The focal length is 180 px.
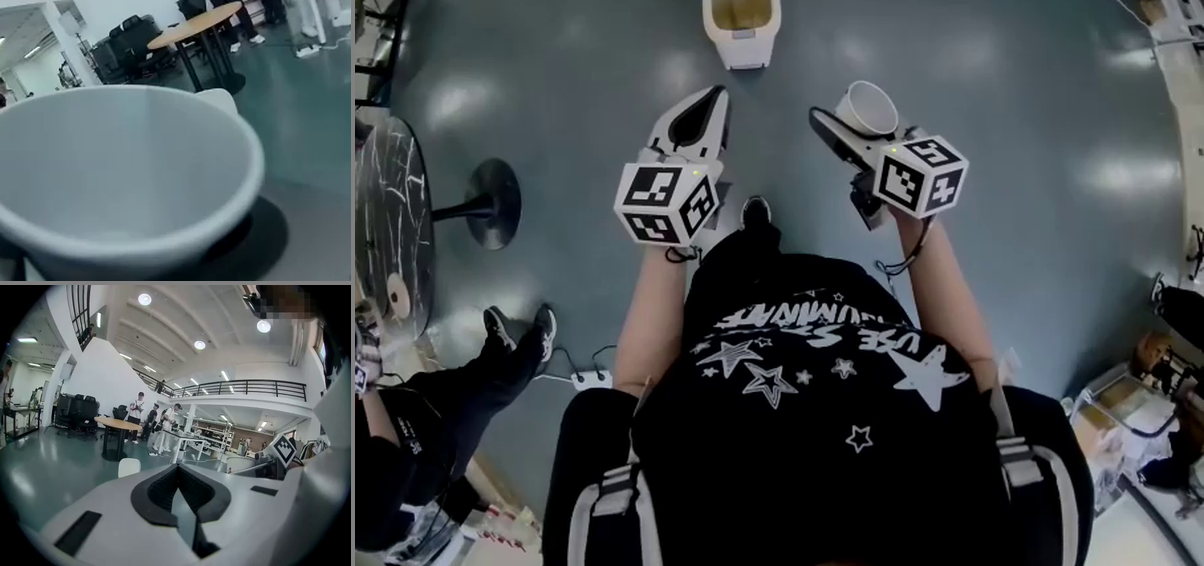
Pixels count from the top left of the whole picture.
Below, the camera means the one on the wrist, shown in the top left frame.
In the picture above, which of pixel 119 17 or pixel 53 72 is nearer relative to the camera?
pixel 119 17

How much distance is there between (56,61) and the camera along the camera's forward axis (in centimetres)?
586.0

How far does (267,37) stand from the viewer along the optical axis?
2360mm

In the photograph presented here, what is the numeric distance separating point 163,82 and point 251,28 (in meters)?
1.52

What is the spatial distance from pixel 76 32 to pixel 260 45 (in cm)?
278.8

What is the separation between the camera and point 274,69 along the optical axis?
5.810 feet

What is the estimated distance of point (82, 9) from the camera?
2.99 m

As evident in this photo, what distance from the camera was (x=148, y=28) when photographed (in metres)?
2.56

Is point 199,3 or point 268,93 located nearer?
point 268,93

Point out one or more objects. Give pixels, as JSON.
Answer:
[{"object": "cup", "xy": [114, 176]}]

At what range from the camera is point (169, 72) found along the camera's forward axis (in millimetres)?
2909

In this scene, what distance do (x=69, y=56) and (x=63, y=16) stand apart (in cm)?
104.7

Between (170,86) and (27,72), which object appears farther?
(27,72)

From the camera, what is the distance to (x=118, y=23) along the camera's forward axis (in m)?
3.12

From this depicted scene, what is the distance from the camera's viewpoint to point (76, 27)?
2.28 m

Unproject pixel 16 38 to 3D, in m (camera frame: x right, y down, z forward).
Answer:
(-4.380, -2.601, 3.342)

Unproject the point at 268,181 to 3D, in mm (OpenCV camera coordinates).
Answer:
(495, 232, 1066)

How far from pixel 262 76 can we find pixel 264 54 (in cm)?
51.4
